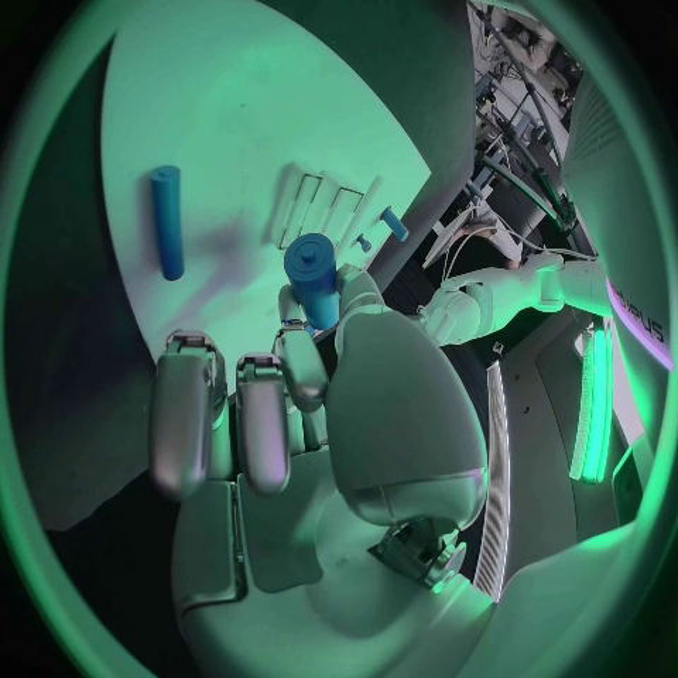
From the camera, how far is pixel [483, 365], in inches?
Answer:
99.3 inches
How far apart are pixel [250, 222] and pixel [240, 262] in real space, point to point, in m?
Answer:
0.030 meters
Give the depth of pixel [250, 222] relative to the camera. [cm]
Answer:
12.0 centimeters
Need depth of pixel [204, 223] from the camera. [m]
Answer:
0.092 meters
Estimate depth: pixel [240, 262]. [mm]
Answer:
139 millimeters
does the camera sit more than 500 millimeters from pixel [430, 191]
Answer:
nope
